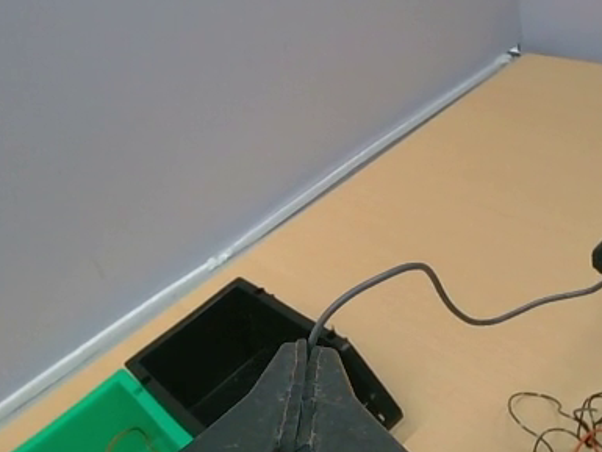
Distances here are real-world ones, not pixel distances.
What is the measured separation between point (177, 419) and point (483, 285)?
289 mm

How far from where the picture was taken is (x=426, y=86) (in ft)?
2.707

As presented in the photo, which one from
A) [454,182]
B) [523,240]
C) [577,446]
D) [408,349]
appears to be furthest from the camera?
[454,182]

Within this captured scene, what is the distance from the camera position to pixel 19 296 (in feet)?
1.949

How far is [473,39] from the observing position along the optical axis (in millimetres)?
848

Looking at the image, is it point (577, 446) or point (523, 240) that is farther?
point (523, 240)

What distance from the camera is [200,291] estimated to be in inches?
25.94

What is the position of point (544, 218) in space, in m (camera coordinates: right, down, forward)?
(0.237, -0.008, 0.585)

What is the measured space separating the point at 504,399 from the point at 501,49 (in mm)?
607

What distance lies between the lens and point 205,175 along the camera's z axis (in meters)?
0.672

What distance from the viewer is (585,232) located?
0.552 metres

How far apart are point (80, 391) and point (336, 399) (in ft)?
1.811

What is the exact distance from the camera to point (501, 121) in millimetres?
751

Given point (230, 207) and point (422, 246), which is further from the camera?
point (230, 207)

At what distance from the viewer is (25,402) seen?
616mm

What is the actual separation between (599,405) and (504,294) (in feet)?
0.442

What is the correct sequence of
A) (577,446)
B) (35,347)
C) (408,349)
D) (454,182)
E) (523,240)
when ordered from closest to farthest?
(577,446) < (408,349) < (523,240) < (35,347) < (454,182)

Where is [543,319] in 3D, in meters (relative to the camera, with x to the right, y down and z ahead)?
(0.199, 0.077, 0.487)

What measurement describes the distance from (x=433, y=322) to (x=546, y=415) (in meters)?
0.131

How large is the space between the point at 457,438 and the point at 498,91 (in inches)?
20.75

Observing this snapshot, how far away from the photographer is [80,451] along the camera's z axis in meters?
0.461

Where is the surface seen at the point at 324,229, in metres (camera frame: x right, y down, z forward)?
(0.027, 0.005, 0.681)
